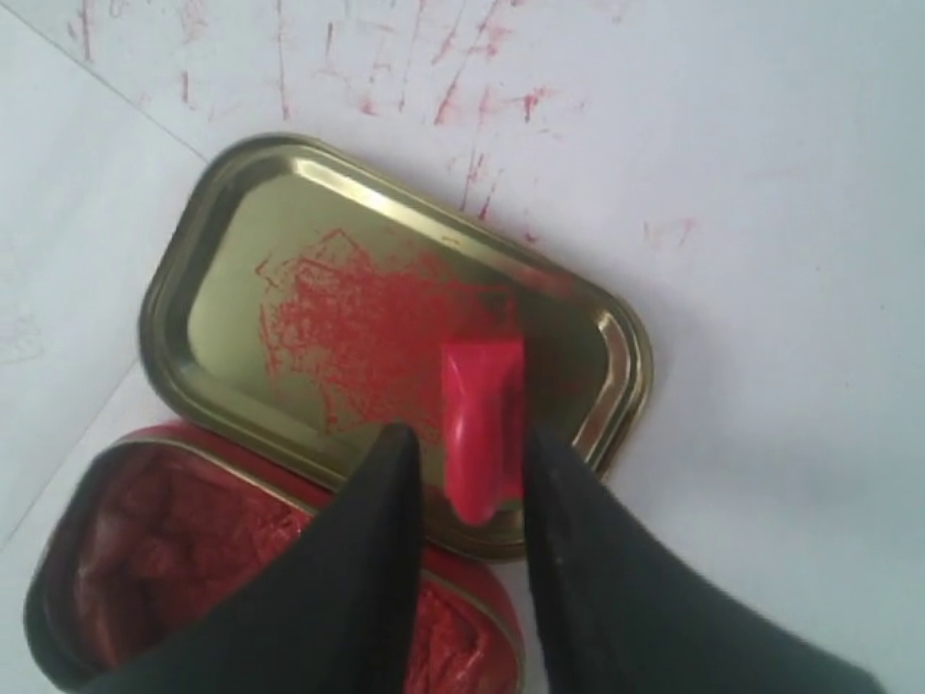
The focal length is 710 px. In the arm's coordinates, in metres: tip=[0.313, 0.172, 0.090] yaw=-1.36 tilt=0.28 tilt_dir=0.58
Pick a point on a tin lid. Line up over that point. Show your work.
Tin lid: at (310, 289)
Going straight down, the gripper lands at: (480, 457)
Error right in the image ≈ -0.053 m
Error up in the image ≈ 0.032 m
Image right, in the arm's axes = (cos(yaw), sin(yaw)) = (cos(-1.36), sin(-1.36)) = (0.209, -0.978)
Image up, in the arm's axes = (-sin(yaw), cos(yaw)) = (0.978, 0.209)
Move = error right × image right + error up × image up = -0.053 × (0.209, -0.978) + 0.032 × (0.978, 0.209) = (0.020, 0.059) m
Goal = tip + move = (0.313, 0.172) + (0.020, 0.059) = (0.333, 0.231) m
Length of the move = √(0.020² + 0.059²) = 0.062 m
Lined up before moving (within 0.02 m)? 0.062 ≥ 0.02, so no
